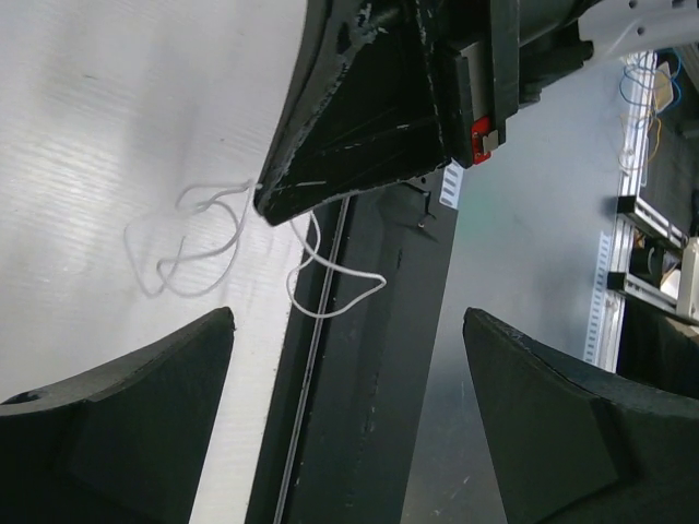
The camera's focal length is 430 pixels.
Query: How far from the camera would you say the point at <81, 503> is, in centimeters? Answer in JSON.
Result: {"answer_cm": 7.0}
Query: How far does the point at <270, 187> lie from the point of view of this shot, in centimeters? Answer in JSON.
Result: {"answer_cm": 17.5}
Query: Next, the distance between the point at <458, 100> and the point at <400, 462>. In centimeters, please. Answer in JSON.
Result: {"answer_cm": 35.5}
Query: Estimate the distance between the camera and the point at <563, 505>. In centimeters, please. Answer in JSON.
Result: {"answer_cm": 8.2}
Query: How far would I have to move to get from the point at <615, 241> to the point at <563, 505> in a straight line, in centimeters? Answer in JSON.
Result: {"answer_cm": 72.4}
